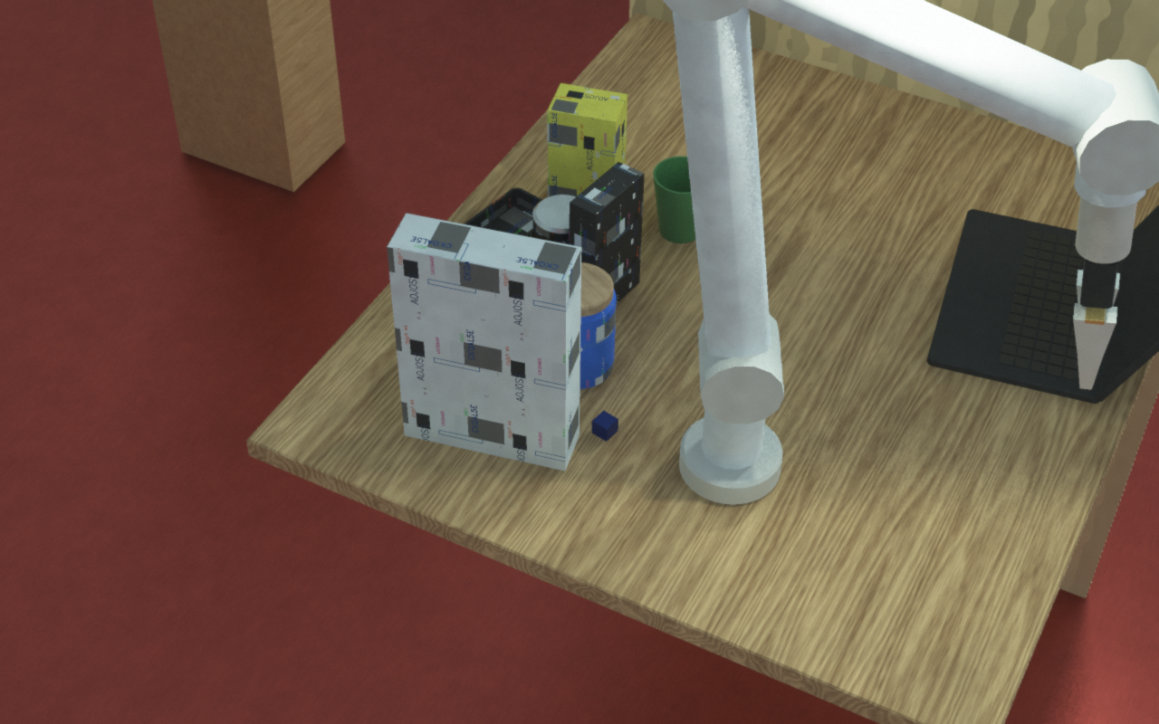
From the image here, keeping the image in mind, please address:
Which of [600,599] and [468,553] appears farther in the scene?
[468,553]

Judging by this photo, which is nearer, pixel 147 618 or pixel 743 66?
pixel 743 66

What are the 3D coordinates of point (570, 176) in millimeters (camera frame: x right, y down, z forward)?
(-11, -243, 2224)

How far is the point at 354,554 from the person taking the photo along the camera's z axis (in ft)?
9.874

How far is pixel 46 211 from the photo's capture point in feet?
12.066

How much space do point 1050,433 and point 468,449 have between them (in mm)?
679

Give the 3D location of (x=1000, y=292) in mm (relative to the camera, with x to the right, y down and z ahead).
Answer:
(531, -87, 2144)

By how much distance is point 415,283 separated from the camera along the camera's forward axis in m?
1.798

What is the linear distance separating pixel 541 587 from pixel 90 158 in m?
1.580

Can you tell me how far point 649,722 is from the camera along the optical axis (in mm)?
2765

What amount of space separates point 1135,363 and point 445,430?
2.613 ft

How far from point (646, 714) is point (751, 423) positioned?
1085 millimetres

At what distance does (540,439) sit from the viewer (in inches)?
75.29

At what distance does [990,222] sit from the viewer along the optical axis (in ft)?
7.357

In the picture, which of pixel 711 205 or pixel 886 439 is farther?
pixel 886 439

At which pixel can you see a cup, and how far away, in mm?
(674,200), 2164 mm

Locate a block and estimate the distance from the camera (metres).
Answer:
(605,425), 1.959 metres

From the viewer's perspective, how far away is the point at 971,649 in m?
1.767

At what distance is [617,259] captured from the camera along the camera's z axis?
2085mm
